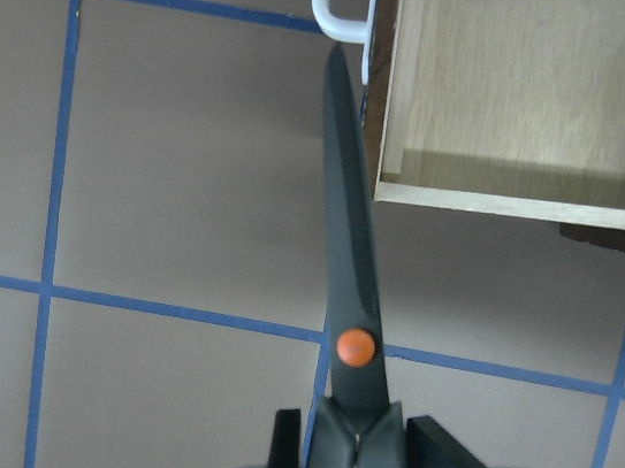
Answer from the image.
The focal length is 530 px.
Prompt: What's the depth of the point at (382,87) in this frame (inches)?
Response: Along the camera's viewing axis, the point at (382,87) is 9.4 in out.

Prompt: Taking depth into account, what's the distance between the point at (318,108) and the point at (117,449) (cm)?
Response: In the real scene, the point at (318,108) and the point at (117,449) are separated by 33.7 cm, point to point.

